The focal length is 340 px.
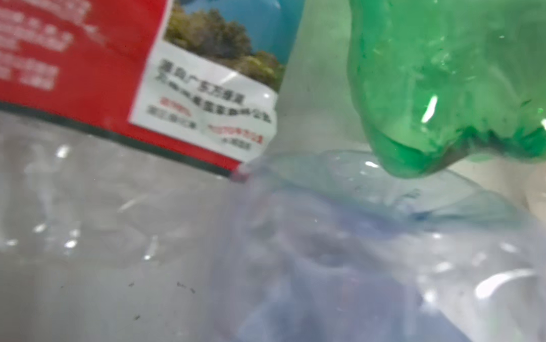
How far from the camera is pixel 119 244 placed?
124 mm

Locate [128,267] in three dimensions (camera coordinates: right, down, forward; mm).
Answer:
(-47, 30, 125)

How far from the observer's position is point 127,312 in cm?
12.6

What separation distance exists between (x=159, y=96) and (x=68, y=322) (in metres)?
0.088

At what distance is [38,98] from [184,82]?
26mm

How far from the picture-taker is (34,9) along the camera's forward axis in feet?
0.243

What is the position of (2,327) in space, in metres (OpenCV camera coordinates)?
(-0.085, 0.047, 0.127)

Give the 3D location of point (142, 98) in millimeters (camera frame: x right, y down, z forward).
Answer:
(-27, -14, 80)

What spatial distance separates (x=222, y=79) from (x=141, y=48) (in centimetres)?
1.7

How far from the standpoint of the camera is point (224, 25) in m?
0.081

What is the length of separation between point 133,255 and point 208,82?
69mm

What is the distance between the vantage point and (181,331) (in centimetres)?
12.6

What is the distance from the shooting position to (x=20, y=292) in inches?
4.94

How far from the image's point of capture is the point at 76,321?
0.414 feet

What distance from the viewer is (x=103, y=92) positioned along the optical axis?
0.077 metres

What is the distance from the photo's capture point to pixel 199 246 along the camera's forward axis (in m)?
0.124
